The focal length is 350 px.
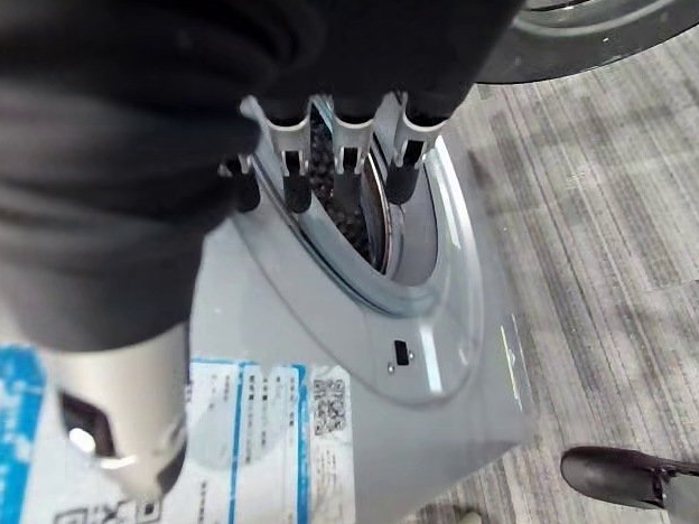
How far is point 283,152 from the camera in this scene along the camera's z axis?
0.590ft

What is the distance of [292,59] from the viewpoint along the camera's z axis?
72 mm

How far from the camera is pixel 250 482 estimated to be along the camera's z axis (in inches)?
7.45

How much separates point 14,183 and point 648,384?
0.752 metres

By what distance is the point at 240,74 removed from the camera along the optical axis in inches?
2.46

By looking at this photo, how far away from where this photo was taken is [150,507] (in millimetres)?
152

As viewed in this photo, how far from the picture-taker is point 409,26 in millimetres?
73

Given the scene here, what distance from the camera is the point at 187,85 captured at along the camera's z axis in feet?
0.178

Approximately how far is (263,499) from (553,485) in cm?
59.9

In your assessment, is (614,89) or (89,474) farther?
(614,89)

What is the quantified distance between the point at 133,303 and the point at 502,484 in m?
0.750

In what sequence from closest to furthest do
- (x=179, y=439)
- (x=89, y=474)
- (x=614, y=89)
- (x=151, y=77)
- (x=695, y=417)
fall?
(x=151, y=77), (x=179, y=439), (x=89, y=474), (x=695, y=417), (x=614, y=89)

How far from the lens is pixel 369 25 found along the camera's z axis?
0.070m

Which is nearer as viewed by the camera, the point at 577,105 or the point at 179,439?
the point at 179,439

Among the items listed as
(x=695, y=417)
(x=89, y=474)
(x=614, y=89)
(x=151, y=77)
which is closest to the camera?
(x=151, y=77)

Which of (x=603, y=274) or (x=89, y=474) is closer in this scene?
(x=89, y=474)

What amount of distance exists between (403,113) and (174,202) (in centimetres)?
11.4

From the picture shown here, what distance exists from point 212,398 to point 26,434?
79 mm

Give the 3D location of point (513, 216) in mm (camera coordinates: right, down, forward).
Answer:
(350, -96, 764)

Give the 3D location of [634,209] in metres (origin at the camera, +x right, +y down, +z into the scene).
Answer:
(0.513, -0.093, 0.648)

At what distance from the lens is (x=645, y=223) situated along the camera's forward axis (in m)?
0.632

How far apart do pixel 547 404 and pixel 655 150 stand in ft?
1.659

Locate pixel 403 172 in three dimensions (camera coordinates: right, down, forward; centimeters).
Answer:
(2.7, -4.4, 17.7)
